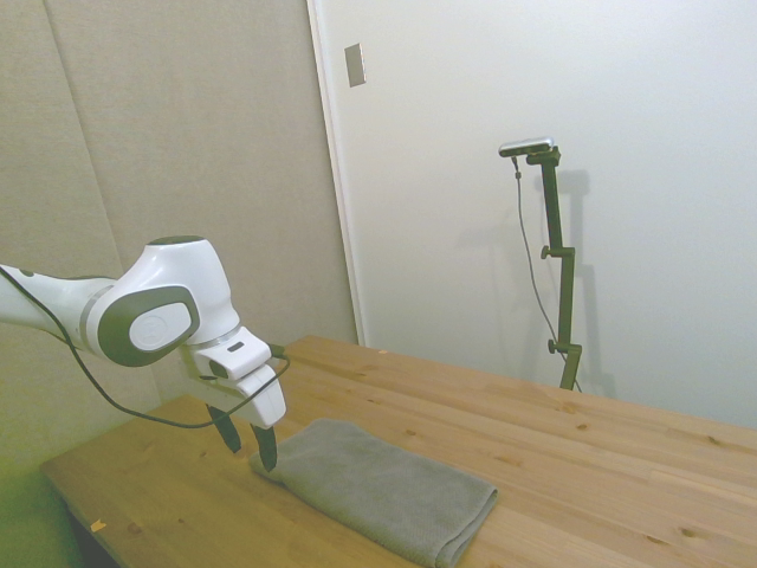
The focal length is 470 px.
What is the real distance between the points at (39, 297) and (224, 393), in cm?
24.6
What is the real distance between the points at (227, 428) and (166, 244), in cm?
31.1
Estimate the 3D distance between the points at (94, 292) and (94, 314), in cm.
4.5
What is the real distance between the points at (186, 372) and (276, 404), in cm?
17.8
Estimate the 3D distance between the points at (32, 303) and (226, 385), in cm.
24.2
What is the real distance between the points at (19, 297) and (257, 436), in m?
0.33
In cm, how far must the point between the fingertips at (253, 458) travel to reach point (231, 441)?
4.6
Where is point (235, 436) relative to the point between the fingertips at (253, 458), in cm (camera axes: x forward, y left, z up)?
2.0, 3.3, 2.8
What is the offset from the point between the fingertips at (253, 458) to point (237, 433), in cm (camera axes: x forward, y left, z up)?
2.1, 3.2, 3.1
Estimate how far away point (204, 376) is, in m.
0.63
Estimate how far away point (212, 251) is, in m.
0.59
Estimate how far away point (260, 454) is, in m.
0.66
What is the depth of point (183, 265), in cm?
55.9
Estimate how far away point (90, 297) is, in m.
0.54
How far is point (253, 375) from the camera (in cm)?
59.2
